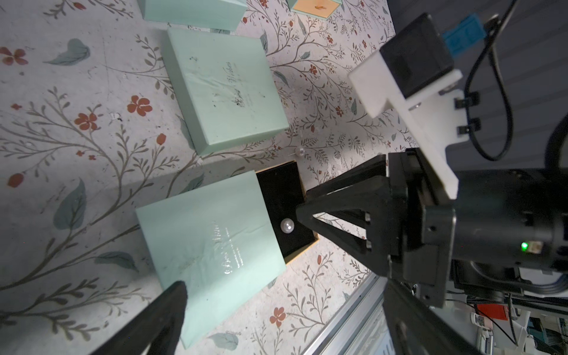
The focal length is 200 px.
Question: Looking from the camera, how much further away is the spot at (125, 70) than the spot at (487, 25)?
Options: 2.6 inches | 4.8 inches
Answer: 2.6 inches

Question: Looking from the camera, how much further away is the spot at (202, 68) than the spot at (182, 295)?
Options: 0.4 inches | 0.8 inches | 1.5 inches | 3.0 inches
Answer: 3.0 inches

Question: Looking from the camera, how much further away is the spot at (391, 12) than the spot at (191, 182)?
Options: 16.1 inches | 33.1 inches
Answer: 16.1 inches

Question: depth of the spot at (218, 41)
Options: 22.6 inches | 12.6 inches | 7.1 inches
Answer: 7.1 inches

